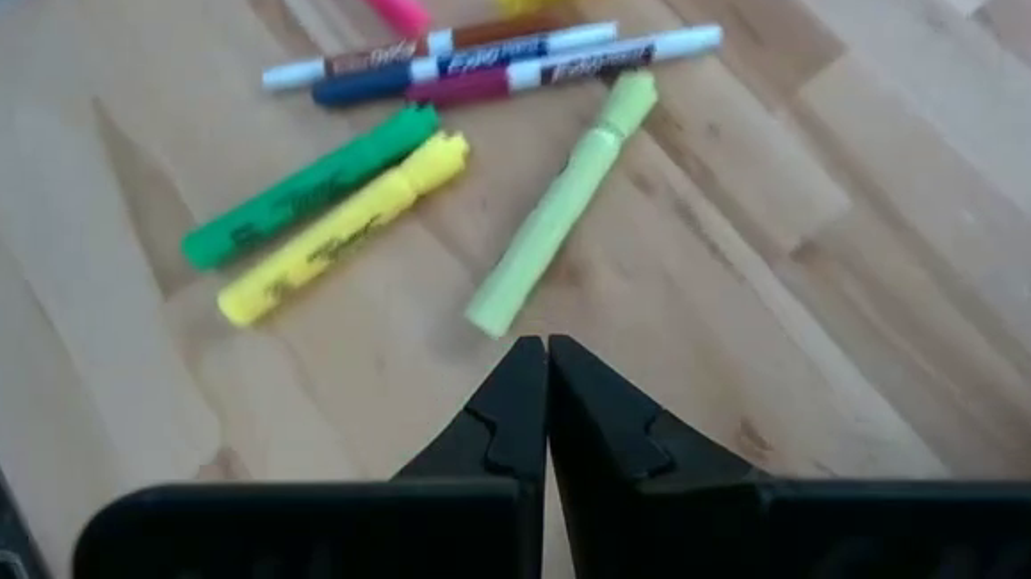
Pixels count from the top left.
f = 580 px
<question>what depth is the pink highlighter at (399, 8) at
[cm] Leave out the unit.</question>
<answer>26.2</answer>
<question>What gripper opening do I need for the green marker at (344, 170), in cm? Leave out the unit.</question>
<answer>1.9</answer>
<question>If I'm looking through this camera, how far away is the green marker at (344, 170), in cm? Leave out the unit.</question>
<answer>24.2</answer>
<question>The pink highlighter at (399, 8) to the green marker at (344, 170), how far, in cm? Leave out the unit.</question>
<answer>8.2</answer>
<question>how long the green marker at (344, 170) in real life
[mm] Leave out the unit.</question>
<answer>122</answer>
